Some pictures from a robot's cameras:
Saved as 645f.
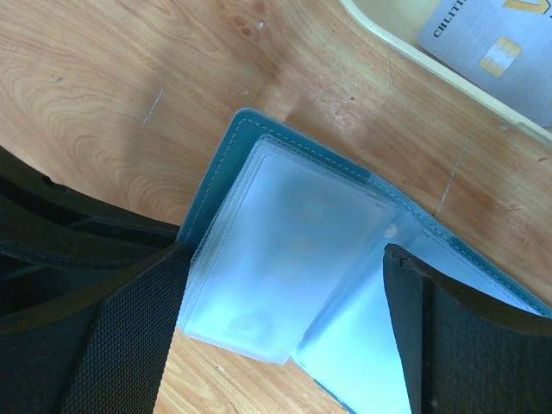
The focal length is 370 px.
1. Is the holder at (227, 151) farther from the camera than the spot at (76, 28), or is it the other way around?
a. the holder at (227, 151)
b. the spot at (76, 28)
b.
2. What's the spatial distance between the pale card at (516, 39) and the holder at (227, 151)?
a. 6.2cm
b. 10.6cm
b.
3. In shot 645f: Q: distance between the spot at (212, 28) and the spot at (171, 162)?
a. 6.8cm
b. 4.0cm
a.
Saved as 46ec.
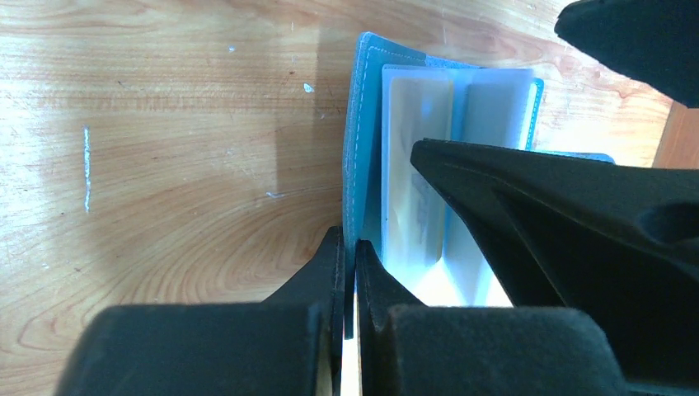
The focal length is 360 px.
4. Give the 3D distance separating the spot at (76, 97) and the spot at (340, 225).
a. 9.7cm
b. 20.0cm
a.
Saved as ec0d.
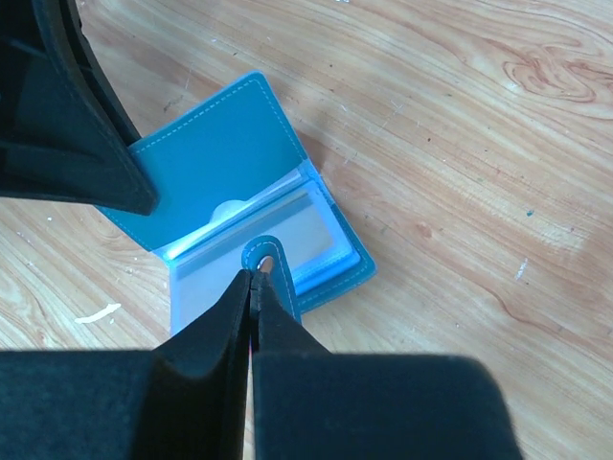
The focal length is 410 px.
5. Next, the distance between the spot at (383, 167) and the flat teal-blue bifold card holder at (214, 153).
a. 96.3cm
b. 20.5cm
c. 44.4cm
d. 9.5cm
d.
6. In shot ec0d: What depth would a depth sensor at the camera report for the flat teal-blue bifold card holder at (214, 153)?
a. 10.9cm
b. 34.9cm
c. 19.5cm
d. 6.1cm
c.
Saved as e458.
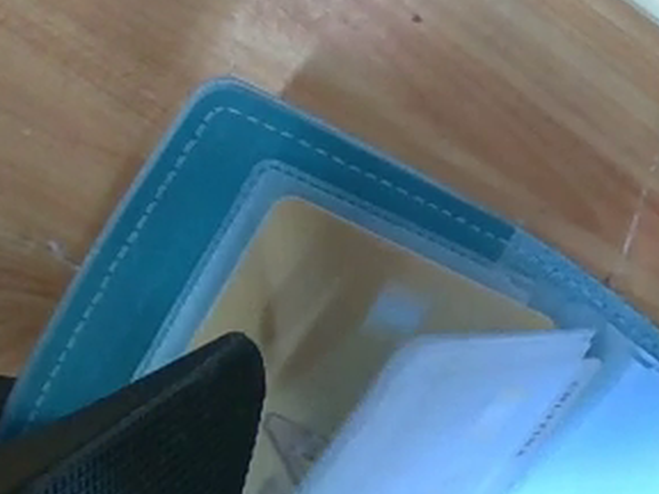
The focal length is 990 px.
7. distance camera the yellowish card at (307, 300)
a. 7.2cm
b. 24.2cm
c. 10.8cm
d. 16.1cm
d.
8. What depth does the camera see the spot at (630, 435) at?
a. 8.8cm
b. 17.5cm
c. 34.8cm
b.
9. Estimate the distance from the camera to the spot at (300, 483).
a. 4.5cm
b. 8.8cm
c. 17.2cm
c.
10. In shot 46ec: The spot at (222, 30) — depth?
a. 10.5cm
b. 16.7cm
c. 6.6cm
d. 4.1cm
a.
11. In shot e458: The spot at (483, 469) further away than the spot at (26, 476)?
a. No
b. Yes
b.
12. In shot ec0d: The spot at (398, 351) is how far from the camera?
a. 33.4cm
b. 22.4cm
b.
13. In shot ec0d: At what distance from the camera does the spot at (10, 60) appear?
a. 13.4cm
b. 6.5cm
a.
